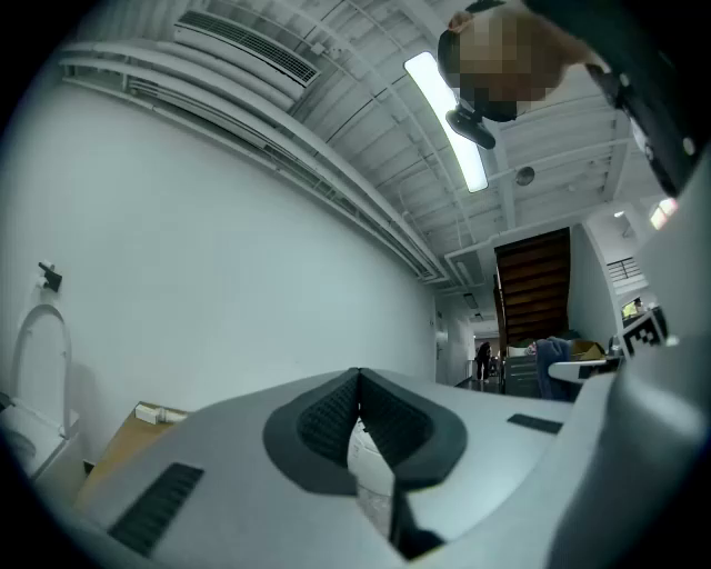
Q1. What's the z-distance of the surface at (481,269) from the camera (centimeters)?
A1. 255.6 cm

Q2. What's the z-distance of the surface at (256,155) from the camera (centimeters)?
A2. 105.0 cm

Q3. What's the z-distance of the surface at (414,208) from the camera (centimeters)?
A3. 191.5 cm

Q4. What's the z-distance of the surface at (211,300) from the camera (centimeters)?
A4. 81.0 cm

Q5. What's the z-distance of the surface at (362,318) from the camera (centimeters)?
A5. 168.1 cm

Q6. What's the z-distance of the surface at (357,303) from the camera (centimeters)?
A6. 166.9 cm

